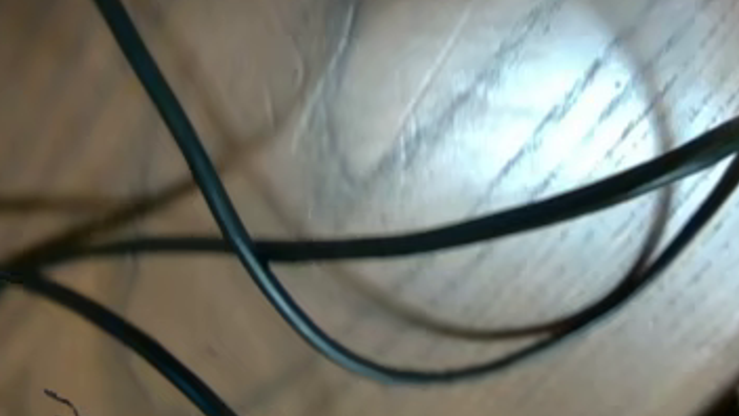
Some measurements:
Tell me how far it is between point x=660, y=53 and point x=74, y=181. Give it in inches.
5.7 in.
Straight-line distance, point x=148, y=406 to point x=553, y=183, in inches?
5.3 in.
What distance is there between point x=609, y=320 and point x=357, y=156, in inches?
3.7 in.
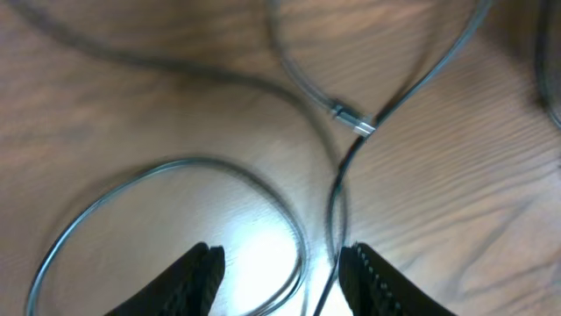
Tell me how far it is between point x=306, y=226 and point x=31, y=152. Give it in inches.
7.5 in.
Straight-line distance, point x=70, y=98 to point x=2, y=82, in inches?
1.5 in.
What distance is there between point x=493, y=254 and point x=65, y=295, in inches?
13.1 in.
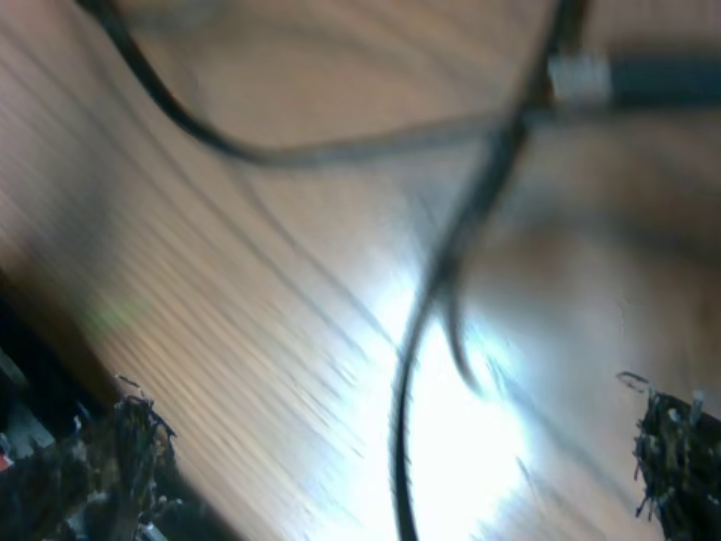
Tell me how far it is between point x=385, y=63 and point x=418, y=114. Give it in inches.
0.8 in.
Straight-line distance, point x=286, y=308 to point x=379, y=142, in inches?
2.8 in.
What distance is there between point x=120, y=286 and point x=550, y=304, in inches?
7.4 in.
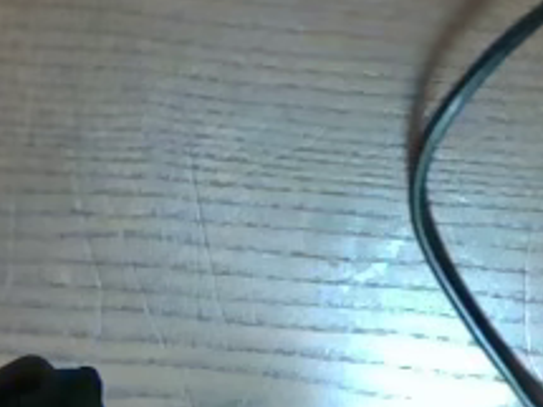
Tell me how far it is between point x=8, y=46 and point x=304, y=350. Give it in inches.
4.3 in.
Straight-line distance, point x=539, y=286 to point x=180, y=302, in inches?
3.8 in.
What distance is there between point x=59, y=21 and point x=271, y=122, in inches?
2.2 in.
